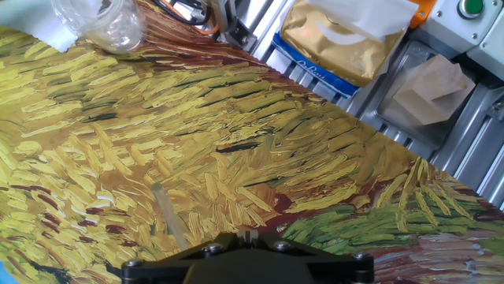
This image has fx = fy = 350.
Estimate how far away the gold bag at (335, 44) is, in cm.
43.0
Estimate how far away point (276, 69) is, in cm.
51.8
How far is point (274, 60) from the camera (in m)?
0.52
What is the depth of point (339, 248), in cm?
49.7
